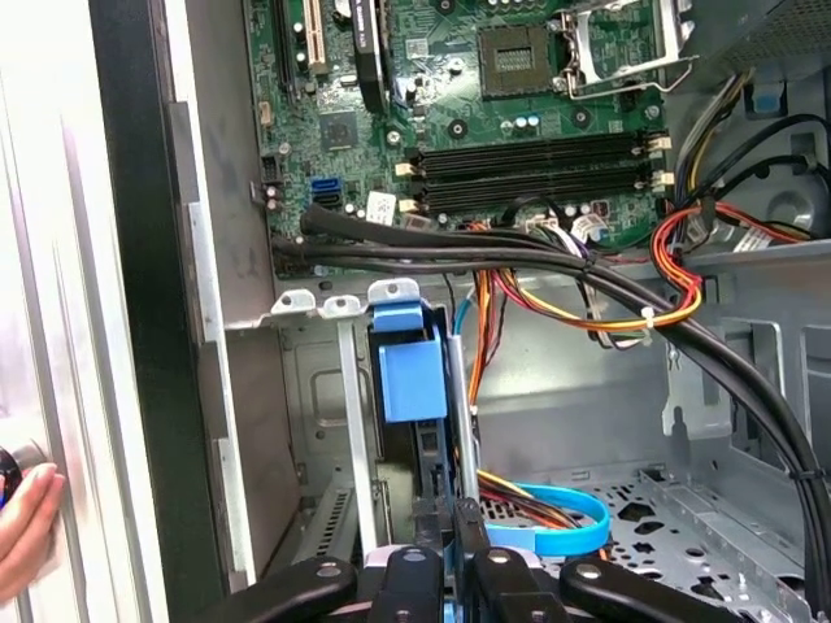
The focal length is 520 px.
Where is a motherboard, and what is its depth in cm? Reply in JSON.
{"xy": [408, 113], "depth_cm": 31.0}
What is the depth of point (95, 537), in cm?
34.0
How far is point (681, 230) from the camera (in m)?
0.30
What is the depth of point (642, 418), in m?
0.34
